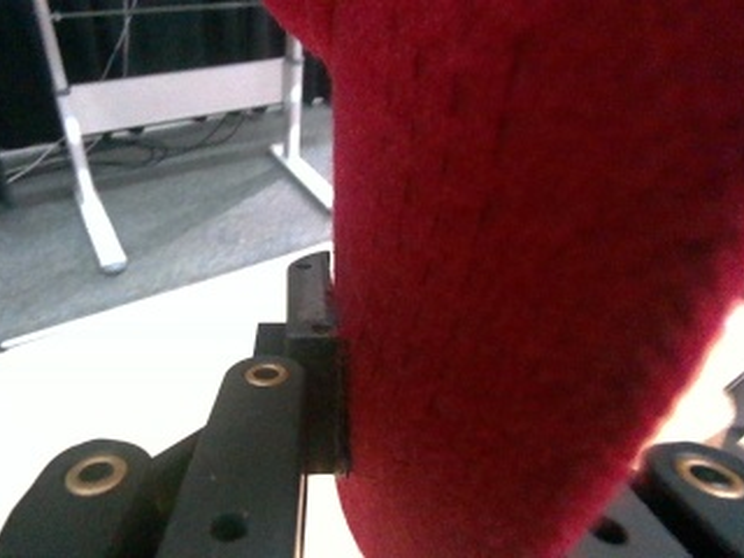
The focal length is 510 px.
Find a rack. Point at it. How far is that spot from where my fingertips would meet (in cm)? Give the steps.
Where the fingertips would meet: at (345, 288), depth ≈ 11.2 cm
Rack: at (124, 103), depth ≈ 152.5 cm
Ahead = object depth - fingertip depth = 152.5 - 11.2 = 141.3 cm
Right of the fingertips ≈ -54.3 cm
Down from the fingertips ≈ -53.6 cm
Distance = √(ahead² + right² + down²) = √(141.3² + (-54.3)² + (-53.6)²) = 160.6 cm
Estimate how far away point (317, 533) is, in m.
0.312
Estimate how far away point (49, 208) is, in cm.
165.6
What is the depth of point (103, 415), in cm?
37.1
